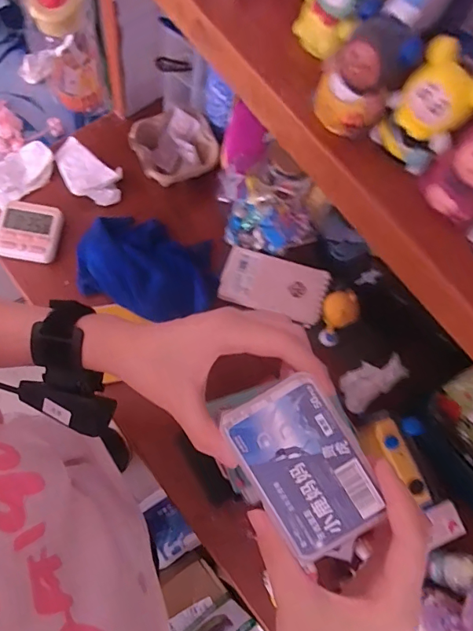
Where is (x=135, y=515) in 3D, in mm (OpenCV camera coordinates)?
(-114, 228, 459)

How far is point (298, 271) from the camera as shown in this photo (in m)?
0.613

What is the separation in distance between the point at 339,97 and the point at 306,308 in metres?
0.358

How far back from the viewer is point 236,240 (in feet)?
2.072

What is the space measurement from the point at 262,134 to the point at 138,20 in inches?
8.27

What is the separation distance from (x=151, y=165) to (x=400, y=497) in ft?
1.762

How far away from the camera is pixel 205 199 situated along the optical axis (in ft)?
2.326

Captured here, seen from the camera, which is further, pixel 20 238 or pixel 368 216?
pixel 20 238

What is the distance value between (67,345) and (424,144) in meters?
0.237

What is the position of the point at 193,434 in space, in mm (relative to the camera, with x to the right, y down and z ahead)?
(-27, 73, 256)

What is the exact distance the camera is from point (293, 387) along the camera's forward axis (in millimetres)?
244

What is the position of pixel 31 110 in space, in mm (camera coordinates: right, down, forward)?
(-351, -338, 766)

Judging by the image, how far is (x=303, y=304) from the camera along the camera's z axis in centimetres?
60.4

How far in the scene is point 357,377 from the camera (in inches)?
23.81

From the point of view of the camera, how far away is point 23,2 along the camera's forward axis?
0.620 meters

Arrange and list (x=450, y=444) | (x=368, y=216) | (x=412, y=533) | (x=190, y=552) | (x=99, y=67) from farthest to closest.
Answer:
(x=190, y=552) → (x=99, y=67) → (x=450, y=444) → (x=368, y=216) → (x=412, y=533)

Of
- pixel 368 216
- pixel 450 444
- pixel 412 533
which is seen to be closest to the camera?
pixel 412 533

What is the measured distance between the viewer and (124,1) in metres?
0.558

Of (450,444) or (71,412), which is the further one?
(450,444)

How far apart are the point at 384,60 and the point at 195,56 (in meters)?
0.436

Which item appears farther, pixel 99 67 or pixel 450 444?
pixel 99 67

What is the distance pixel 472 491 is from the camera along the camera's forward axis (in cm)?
55.1

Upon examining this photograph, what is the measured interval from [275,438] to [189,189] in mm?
525
